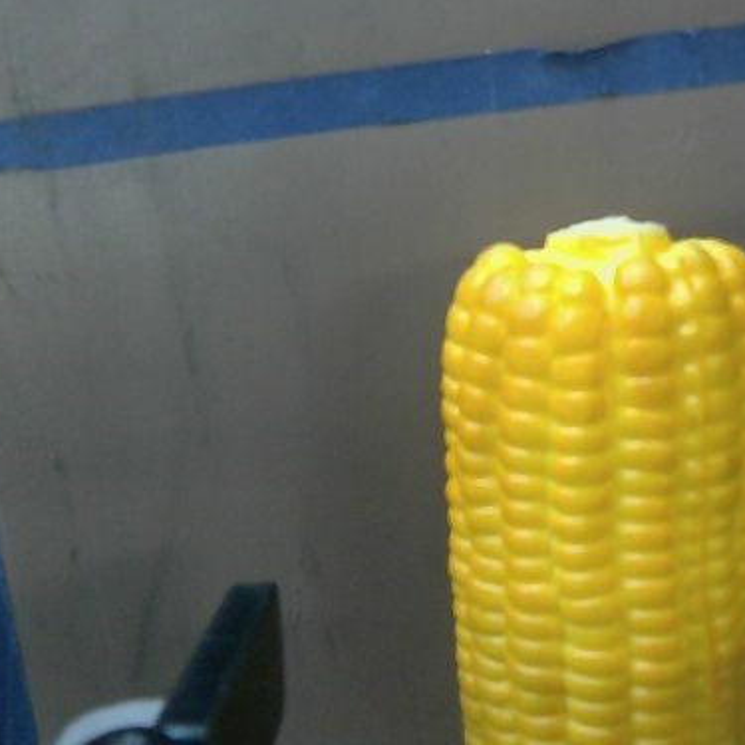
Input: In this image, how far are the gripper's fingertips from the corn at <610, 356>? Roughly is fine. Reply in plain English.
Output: The gap from the gripper tips to the corn at <610, 356> is around 6 centimetres.
